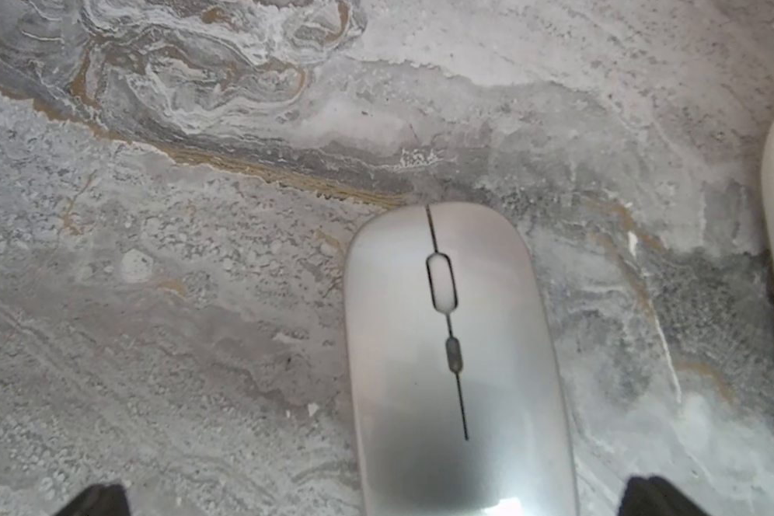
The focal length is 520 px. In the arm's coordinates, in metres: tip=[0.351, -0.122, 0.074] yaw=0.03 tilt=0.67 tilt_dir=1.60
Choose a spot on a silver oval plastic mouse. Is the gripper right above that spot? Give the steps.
Silver oval plastic mouse: pixel (458, 394)
Going straight down, the gripper lands at: (375, 446)
Error right in the picture: about 0.021 m
Error up in the picture: about 0.011 m
Picture right, in the arm's axes = (cos(yaw), sin(yaw)) = (cos(0.03), sin(0.03)) = (1.000, 0.030)
Picture up, in the arm's axes = (-sin(yaw), cos(yaw)) = (-0.030, 1.000)
Move = error right * picture right + error up * picture up = 0.021 * (1.000, 0.030) + 0.011 * (-0.030, 1.000) = (0.021, 0.012) m
New position = tip + move = (0.351, -0.122) + (0.021, 0.012) = (0.372, -0.110) m
Length of the move = sqrt(0.021^2 + 0.012^2) = 0.024 m
Lined up (within 0.02 m)? 0.024 >= 0.02, so no
